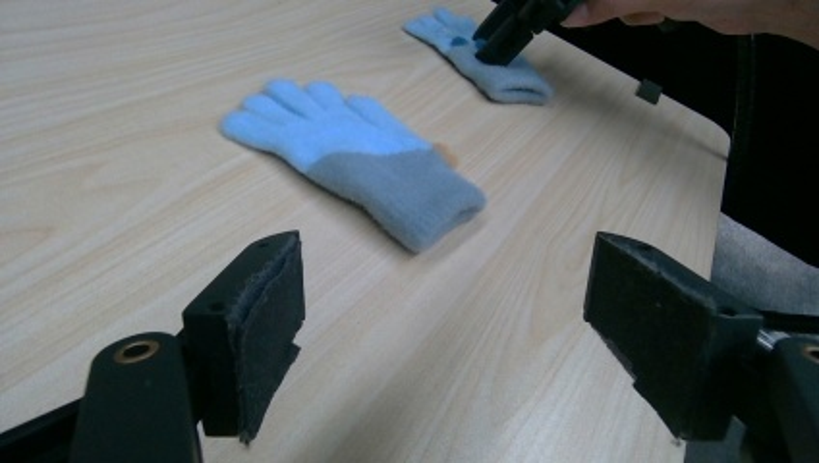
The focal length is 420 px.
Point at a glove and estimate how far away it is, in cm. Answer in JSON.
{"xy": [333, 134], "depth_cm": 21.4}
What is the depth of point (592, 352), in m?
0.181
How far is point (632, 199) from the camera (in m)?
0.269
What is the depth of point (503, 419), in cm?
15.1
